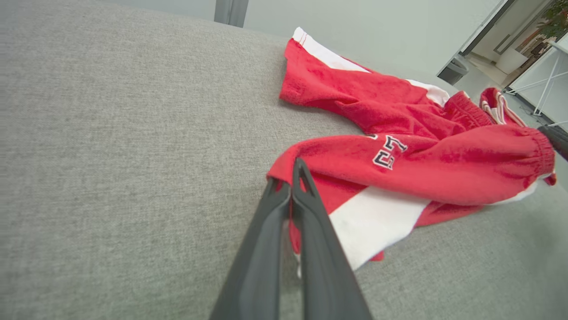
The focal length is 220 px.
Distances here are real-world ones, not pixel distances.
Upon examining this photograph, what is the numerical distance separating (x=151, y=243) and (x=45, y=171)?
6.5 cm

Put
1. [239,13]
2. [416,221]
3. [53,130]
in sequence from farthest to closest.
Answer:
1. [239,13]
2. [416,221]
3. [53,130]

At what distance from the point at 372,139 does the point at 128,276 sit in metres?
0.153

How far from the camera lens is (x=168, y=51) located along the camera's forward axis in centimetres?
19.2

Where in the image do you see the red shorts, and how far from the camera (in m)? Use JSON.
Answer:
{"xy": [421, 169], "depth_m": 0.166}

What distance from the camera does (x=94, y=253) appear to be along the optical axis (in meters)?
0.090

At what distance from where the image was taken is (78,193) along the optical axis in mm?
101

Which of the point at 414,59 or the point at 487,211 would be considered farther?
the point at 414,59

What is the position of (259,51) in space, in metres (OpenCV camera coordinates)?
(-0.029, -0.120, 0.253)

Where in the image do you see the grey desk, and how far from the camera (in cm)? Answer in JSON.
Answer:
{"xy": [111, 134], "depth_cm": 12.4}

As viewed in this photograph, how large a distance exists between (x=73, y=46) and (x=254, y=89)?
14.4 centimetres

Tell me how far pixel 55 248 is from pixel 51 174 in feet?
0.125

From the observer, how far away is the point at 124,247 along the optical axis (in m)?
0.095

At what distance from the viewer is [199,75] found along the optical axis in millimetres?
183

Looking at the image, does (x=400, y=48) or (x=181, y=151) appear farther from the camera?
(x=400, y=48)

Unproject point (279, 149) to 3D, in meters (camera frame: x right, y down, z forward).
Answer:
(-0.003, -0.003, 0.160)

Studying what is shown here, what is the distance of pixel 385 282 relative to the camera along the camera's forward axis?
0.129 metres

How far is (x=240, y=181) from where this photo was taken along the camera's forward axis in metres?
0.134

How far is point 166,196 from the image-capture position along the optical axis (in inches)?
4.49
